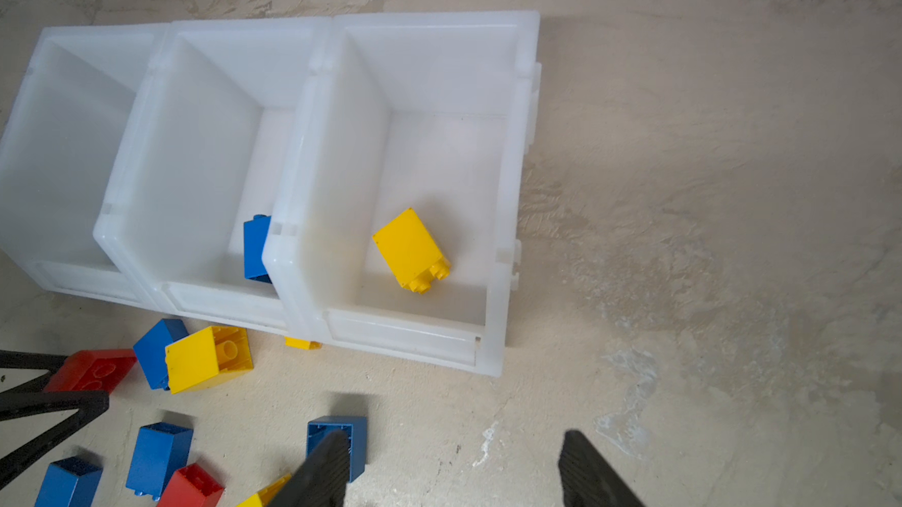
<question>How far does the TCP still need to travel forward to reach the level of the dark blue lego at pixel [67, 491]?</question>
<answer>~3.8 in</answer>
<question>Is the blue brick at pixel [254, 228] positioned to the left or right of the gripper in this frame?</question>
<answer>Left</answer>
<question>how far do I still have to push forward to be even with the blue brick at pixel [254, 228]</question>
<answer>~6.4 in</answer>
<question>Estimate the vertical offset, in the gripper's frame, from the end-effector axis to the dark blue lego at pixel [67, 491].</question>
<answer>6.7 in down</answer>
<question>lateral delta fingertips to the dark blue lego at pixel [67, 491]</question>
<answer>11.1 in left</answer>
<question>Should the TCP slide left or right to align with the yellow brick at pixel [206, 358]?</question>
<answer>Left</answer>
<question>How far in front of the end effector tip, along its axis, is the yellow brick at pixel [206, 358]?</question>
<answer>~4.7 in</answer>
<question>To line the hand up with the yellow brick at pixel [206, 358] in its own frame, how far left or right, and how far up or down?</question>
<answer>6.5 in left / 2.9 in down</answer>
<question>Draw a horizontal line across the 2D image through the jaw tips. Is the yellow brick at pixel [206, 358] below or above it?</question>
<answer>Above</answer>
